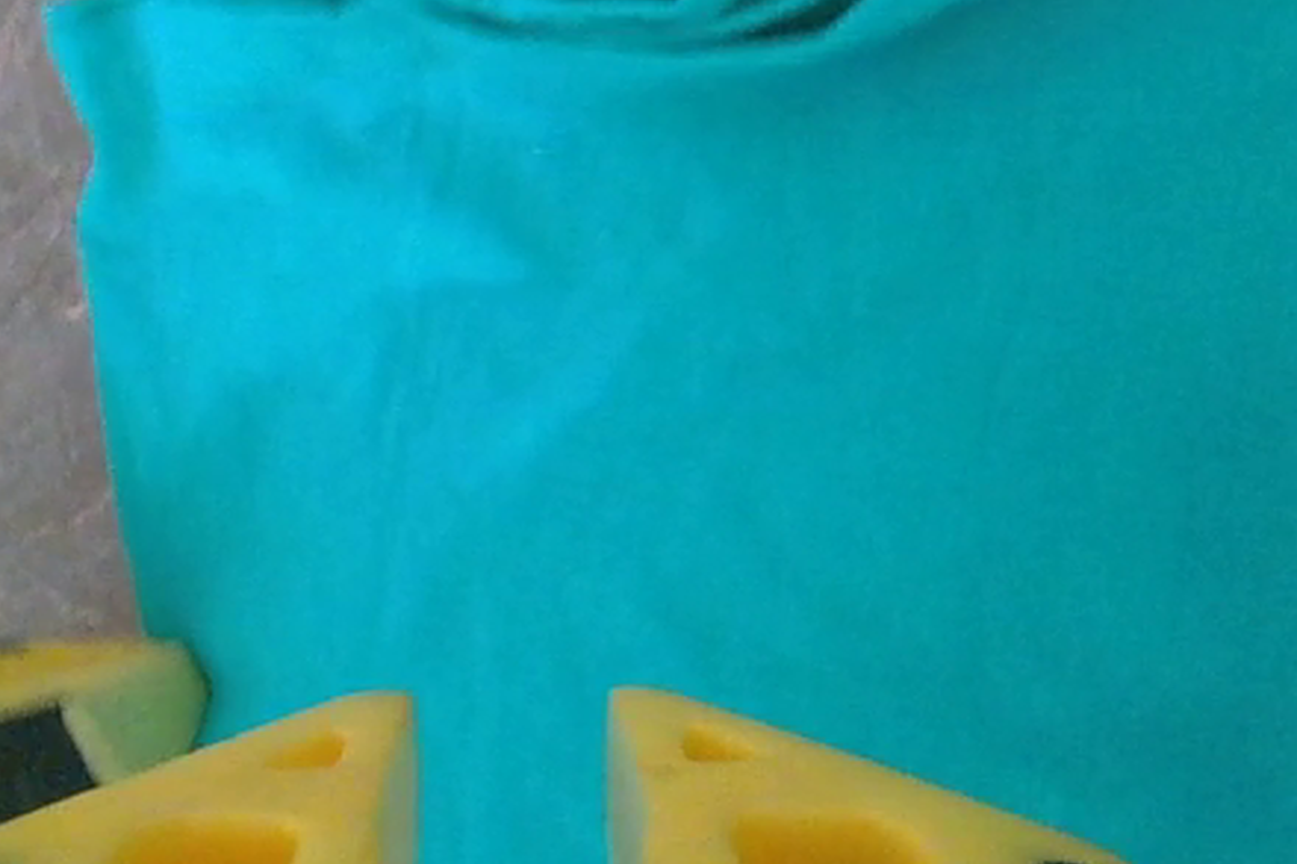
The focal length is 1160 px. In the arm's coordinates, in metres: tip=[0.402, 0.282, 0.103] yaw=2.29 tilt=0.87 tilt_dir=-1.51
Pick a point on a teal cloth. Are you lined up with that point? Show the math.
Teal cloth: pixel (761, 201)
Spot straight below the gripper: (913, 595)
Gap right in the image ≈ -0.020 m
Gap up in the image ≈ 0.052 m
Image right, in the arm's axes = (cos(yaw), sin(yaw)) = (cos(2.29), sin(2.29)) = (-0.659, 0.752)
Image up, in the arm's axes = (-sin(yaw), cos(yaw)) = (-0.752, -0.659)
Move = gap right × image right + gap up × image up = -0.020 × (-0.659, 0.752) + 0.052 × (-0.752, -0.659) = (-0.026, -0.049) m
Target = tip + move = (0.402, 0.282) + (-0.026, -0.049) = (0.376, 0.233) m
Length of the move = √((-0.026)² + (-0.049)²) = 0.055 m
Lined up (within 0.02 m)? 0.055 ≥ 0.02, so no
